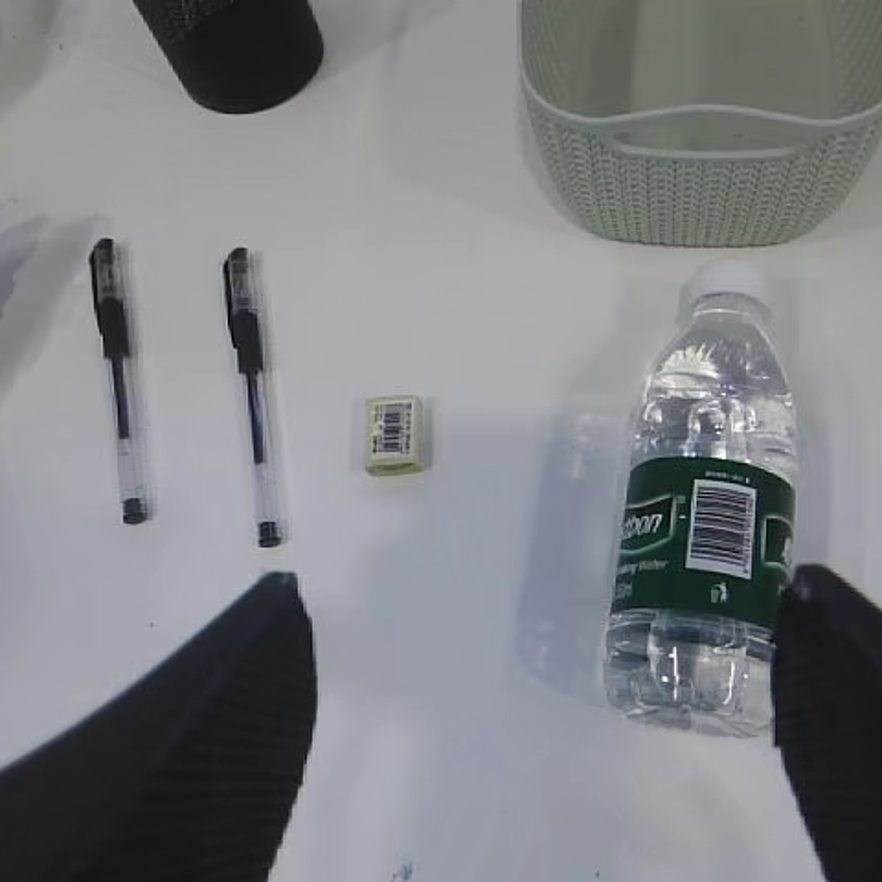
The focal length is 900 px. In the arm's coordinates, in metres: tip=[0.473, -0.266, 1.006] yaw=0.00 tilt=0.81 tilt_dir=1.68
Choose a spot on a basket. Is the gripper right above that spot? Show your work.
Basket: pixel (715, 124)
Where the gripper would land: (598, 704)
Gap right in the picture ~ 0.052 m
Gap up in the picture ~ 0.191 m
Picture right, in the arm's axes = (cos(yaw), sin(yaw)) = (cos(0.00), sin(0.00)) = (1.000, 0.000)
Picture up, in the arm's axes = (-sin(yaw), cos(yaw)) = (0.000, 1.000)
Move = gap right * picture right + gap up * picture up = 0.052 * (1.000, 0.000) + 0.191 * (0.000, 1.000) = (0.052, 0.191) m
Target = tip + move = (0.473, -0.266) + (0.052, 0.191) = (0.525, -0.075) m
Length of the move = sqrt(0.052**2 + 0.191**2) = 0.198 m
Lined up (within 0.02 m)? 0.198 >= 0.02, so no
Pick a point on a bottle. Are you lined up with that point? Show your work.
Bottle: pixel (702, 570)
Where the gripper would land: (598, 704)
Gap right in the picture ~ 0.037 m
Gap up in the picture ~ 0.036 m
Picture right, in the arm's axes = (cos(yaw), sin(yaw)) = (cos(0.00), sin(0.00)) = (1.000, 0.000)
Picture up, in the arm's axes = (-sin(yaw), cos(yaw)) = (0.000, 1.000)
Move = gap right * picture right + gap up * picture up = 0.037 * (1.000, 0.000) + 0.036 * (0.000, 1.000) = (0.037, 0.036) m
Target = tip + move = (0.473, -0.266) + (0.037, 0.036) = (0.510, -0.230) m
Length of the move = sqrt(0.037**2 + 0.036**2) = 0.052 m
Lined up (within 0.02 m)? 0.052 >= 0.02, so no
